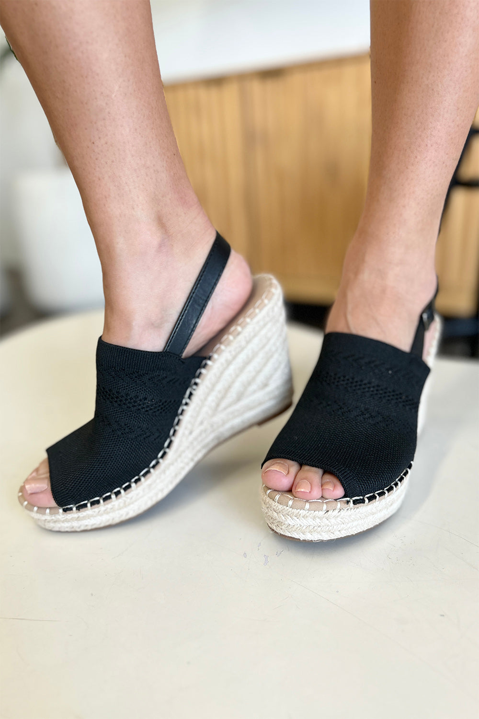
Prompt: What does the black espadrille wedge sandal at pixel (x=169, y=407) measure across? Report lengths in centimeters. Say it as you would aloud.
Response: ten centimetres

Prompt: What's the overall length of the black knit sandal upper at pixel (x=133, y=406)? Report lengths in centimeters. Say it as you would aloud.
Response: twenty centimetres

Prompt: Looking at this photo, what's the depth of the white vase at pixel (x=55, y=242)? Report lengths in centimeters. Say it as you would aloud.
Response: one hundred twenty-one centimetres

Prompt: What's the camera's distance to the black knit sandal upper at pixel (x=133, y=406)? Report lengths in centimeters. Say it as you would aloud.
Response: forty-six centimetres

